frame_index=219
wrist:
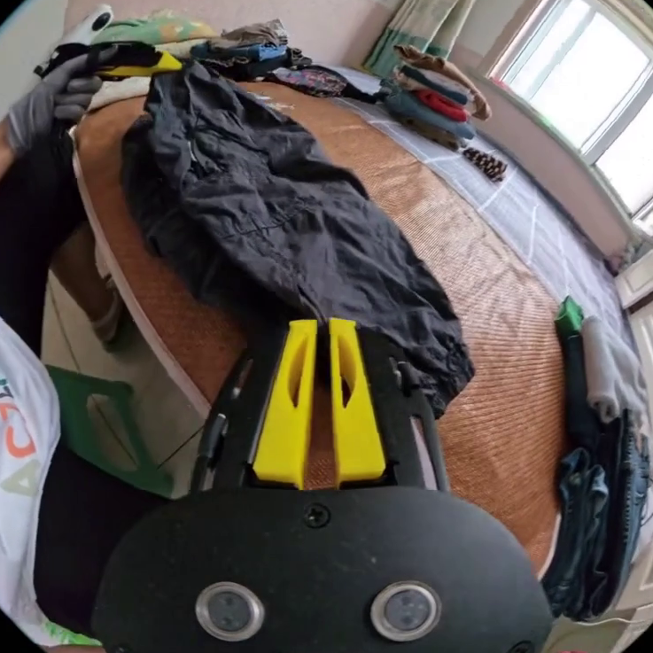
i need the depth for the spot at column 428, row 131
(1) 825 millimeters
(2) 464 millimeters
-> (1)
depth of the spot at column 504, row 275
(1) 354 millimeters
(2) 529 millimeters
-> (2)
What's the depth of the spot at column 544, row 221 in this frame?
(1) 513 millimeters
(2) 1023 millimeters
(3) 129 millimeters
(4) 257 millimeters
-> (2)
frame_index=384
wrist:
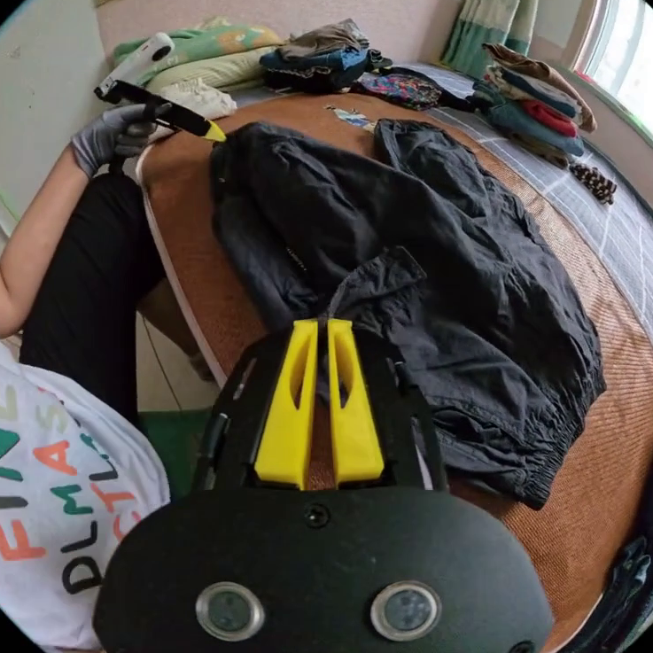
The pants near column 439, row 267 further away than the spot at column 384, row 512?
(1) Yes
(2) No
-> (1)
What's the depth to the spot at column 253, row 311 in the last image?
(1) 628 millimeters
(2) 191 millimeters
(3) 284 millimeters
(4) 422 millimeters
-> (3)
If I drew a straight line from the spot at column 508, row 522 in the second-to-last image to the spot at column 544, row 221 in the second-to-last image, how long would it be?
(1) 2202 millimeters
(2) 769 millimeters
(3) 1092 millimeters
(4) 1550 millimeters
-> (4)
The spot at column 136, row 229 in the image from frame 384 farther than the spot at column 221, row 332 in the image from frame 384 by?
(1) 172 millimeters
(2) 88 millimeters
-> (2)
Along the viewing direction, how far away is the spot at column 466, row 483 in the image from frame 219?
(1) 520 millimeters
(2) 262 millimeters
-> (2)
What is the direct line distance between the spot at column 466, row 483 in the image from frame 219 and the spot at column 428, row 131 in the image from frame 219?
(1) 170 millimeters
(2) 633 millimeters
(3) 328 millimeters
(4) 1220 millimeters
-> (4)
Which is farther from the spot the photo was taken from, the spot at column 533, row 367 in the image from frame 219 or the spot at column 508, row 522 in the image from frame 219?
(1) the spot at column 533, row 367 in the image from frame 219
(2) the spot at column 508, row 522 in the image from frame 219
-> (1)
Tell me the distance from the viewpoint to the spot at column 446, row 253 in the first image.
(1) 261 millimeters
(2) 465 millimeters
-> (2)
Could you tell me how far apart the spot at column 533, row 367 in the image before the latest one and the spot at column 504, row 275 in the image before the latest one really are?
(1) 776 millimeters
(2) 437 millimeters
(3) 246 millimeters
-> (3)
